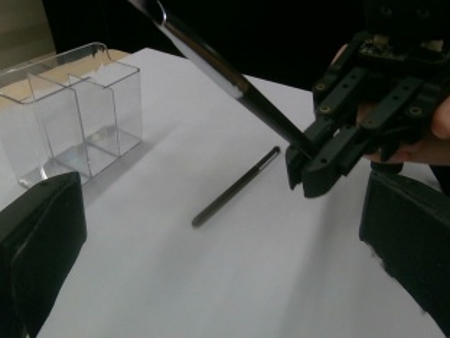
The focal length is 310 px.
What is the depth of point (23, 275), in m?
0.06
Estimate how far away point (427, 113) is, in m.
0.16
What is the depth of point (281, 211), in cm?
28.6
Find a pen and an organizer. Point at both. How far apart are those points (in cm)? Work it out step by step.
Pen: at (247, 178), depth ≈ 31.4 cm
Organizer: at (64, 100), depth ≈ 24.0 cm
Difference across the image ≈ 16.6 cm
Depth difference = 31.4 - 24.0 = 7.4 cm
Distance = √(difference across the image² + depth difference²) = √(16.6² + 7.4²) = 18.2 cm
